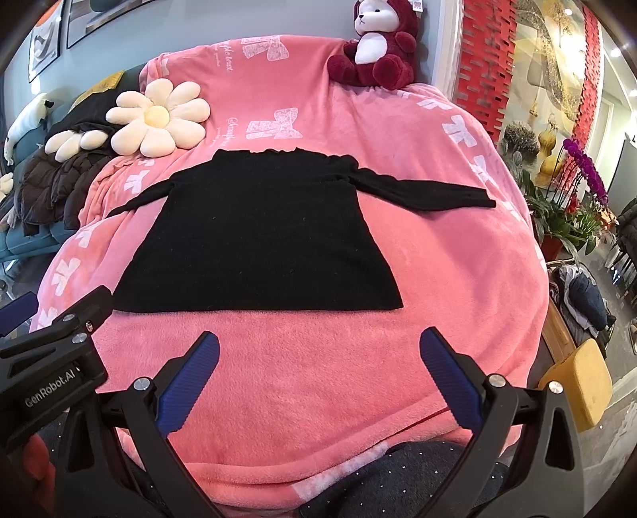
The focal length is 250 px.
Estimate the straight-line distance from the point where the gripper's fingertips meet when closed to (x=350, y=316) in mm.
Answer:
154

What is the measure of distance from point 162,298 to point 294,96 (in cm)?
98.5

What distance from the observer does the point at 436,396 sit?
208 millimetres

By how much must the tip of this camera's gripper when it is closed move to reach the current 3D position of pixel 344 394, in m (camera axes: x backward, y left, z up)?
(-0.087, -0.024, -0.100)

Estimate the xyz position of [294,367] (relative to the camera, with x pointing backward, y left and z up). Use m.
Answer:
(-0.231, 0.027, -0.113)

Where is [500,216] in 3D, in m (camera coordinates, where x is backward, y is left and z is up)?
(-0.415, -0.389, 0.090)

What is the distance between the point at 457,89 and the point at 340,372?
1073 mm

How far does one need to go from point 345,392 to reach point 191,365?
0.603 ft

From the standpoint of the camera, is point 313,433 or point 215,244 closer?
point 313,433

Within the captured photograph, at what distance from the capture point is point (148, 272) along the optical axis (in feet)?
0.948

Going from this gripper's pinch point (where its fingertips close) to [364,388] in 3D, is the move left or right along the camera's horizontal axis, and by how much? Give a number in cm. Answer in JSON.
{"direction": "right", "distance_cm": 4.5}

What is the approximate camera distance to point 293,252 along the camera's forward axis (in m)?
0.325

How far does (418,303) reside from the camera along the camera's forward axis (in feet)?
0.984

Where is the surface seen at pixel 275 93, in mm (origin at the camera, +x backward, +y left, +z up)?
(-884, 195, 726)

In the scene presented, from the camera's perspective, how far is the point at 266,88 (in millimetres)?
877

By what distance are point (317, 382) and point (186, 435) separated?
0.152 m

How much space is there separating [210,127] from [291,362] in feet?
3.363

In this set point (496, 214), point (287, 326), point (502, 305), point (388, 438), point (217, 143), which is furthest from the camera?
point (217, 143)

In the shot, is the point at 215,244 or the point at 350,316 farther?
the point at 215,244

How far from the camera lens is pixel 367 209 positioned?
436 millimetres

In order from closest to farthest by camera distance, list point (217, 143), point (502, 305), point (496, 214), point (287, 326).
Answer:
point (287, 326), point (502, 305), point (496, 214), point (217, 143)

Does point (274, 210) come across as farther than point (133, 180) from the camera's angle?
No

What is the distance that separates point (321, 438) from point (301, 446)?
2.1cm

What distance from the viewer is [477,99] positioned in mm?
715

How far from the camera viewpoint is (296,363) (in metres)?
0.235

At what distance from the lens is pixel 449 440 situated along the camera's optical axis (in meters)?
0.165

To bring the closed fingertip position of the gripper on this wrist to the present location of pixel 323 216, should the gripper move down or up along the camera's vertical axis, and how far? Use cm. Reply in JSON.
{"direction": "up", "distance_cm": 10.1}
